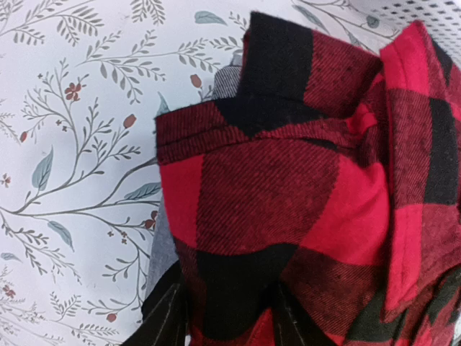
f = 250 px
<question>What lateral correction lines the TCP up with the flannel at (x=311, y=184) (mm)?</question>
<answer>right by 24</answer>
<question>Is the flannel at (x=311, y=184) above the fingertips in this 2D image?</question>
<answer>yes</answer>
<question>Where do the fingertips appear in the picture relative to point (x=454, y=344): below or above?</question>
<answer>above</answer>
